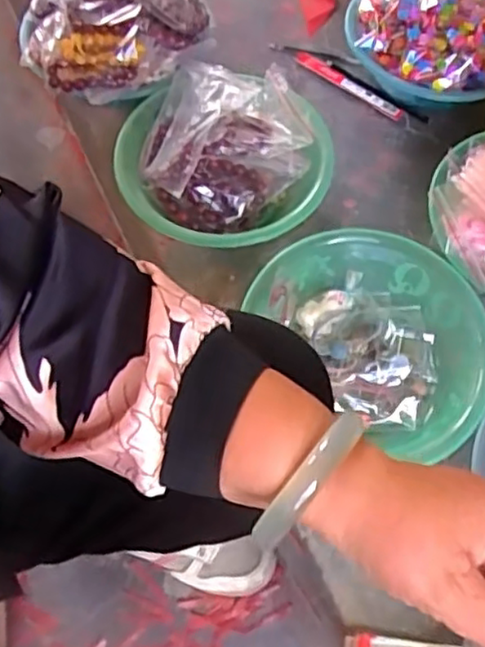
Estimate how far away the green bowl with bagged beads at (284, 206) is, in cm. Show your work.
Opposite edges: (112, 168), (334, 168)
True span ~ 25.2 cm
Span in the image = 334 - 112 = 222 px
Focal length ~ 650 px
Distance from the camera = focal length * true span / span in the image = 650 * 25.2 / 222 = 73.8 cm
